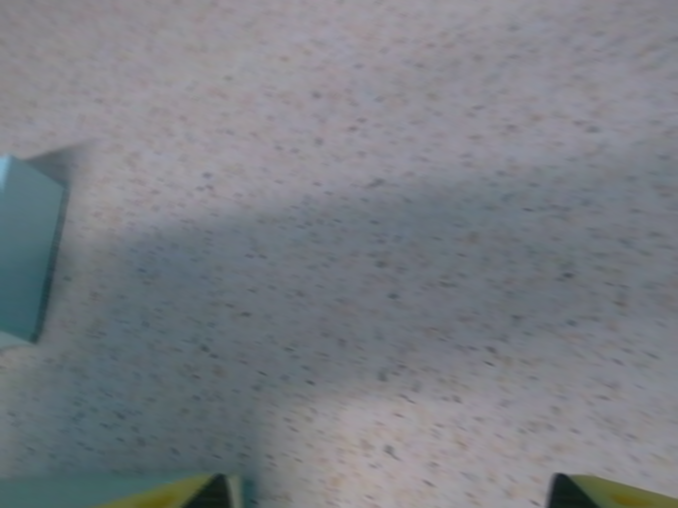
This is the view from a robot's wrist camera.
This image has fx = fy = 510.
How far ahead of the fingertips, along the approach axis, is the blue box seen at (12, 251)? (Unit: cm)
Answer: For the fingertips to be even with the blue box seen at (12, 251), the arm must advance 20.8 centimeters.
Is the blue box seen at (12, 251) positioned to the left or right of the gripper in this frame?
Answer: The blue box seen at (12, 251) lies to the gripper's left.
